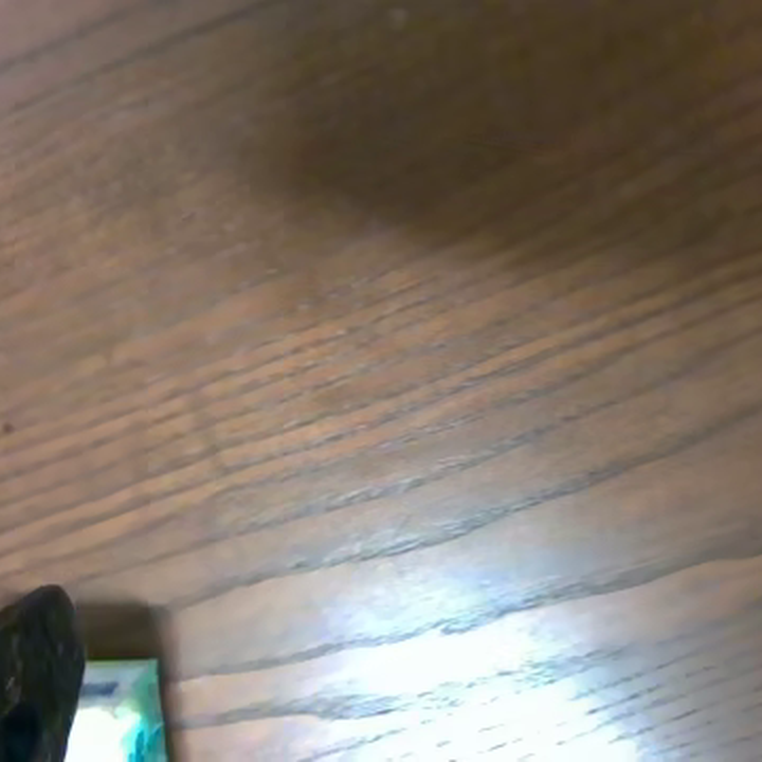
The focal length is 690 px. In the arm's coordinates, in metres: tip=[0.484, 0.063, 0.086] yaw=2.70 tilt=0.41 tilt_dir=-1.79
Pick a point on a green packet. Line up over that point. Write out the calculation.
Green packet: pixel (115, 727)
Spot straight below the gripper: (442, 495)
Gap right in the picture ~ -0.083 m
Gap up in the picture ~ -0.060 m
Picture right, in the arm's axes = (cos(yaw), sin(yaw)) = (cos(2.70), sin(2.70)) = (-0.904, 0.427)
Picture up, in the arm's axes = (-sin(yaw), cos(yaw)) = (-0.427, -0.904)
Move = gap right * picture right + gap up * picture up = -0.083 * (-0.904, 0.427) + (-0.060) * (-0.427, -0.904) = (0.101, 0.019) m
Target = tip + move = (0.484, 0.063) + (0.101, 0.019) = (0.585, 0.082) m
Distance to move = sqrt(0.101**2 + 0.019**2) = 0.103 m
Lined up to begin with (within 0.02 m)? 0.103 >= 0.02, so no
